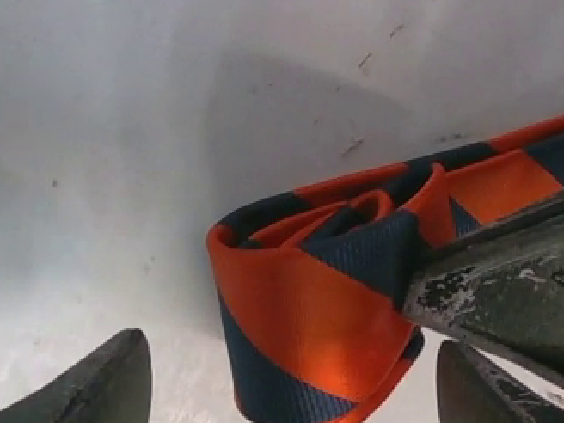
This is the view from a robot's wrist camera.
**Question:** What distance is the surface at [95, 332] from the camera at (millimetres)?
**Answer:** 170 millimetres.

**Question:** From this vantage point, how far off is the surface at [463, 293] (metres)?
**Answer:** Roughly 0.165 metres from the viewpoint.

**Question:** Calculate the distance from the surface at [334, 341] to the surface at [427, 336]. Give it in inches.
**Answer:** Approximately 2.9 inches.

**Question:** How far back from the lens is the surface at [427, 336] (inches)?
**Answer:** Roughly 8.5 inches from the viewpoint.

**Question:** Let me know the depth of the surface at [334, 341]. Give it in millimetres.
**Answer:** The depth is 152 millimetres.

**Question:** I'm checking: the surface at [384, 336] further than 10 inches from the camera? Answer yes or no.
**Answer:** no

